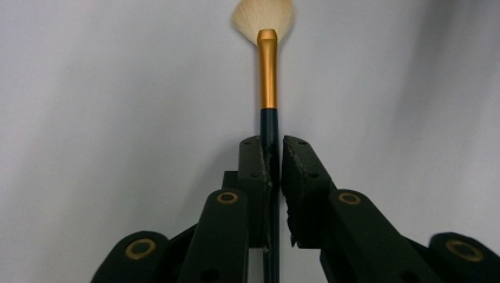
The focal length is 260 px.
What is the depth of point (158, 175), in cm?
10.9
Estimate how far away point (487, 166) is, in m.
0.115
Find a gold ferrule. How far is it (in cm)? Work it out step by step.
Pixel: (268, 37)
Endpoints: (267, 30), (267, 107)
Apparent size = 107 − 30 = 77 px
Real size ≈ 3.1 cm
Distance = focal length × real size ÷ apparent size = 260 × 3.1 ÷ 77 = 10.5 cm
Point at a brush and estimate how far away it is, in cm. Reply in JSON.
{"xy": [263, 17], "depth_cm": 11.2}
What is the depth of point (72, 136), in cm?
11.0
